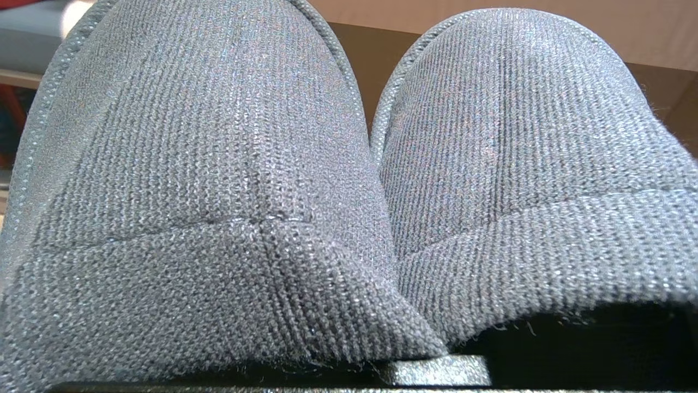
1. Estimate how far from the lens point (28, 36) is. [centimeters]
65.1
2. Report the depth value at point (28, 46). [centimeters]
66.4
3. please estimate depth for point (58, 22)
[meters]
0.631
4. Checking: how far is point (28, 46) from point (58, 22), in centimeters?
9.6
